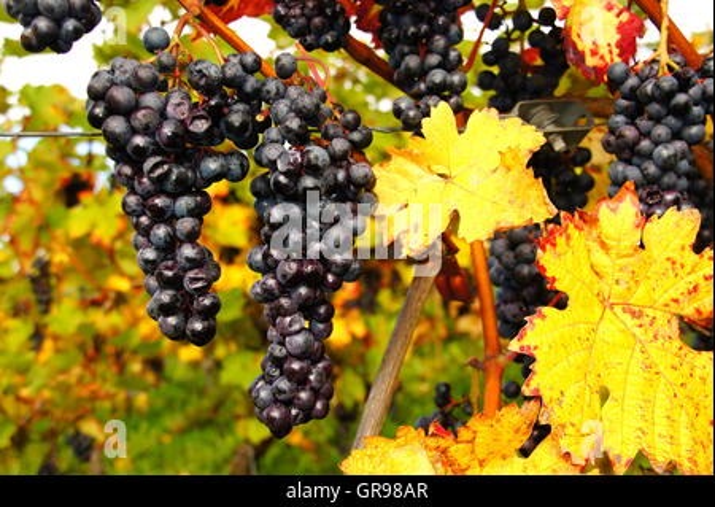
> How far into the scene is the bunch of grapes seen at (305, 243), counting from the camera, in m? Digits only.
0.614
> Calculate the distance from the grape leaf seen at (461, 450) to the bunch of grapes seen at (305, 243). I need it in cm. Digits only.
15.0
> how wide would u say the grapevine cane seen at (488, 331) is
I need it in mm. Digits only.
9
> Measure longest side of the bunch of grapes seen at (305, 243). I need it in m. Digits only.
0.187
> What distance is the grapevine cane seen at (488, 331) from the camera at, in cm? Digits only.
75.4
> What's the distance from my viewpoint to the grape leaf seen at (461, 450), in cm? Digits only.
66.9
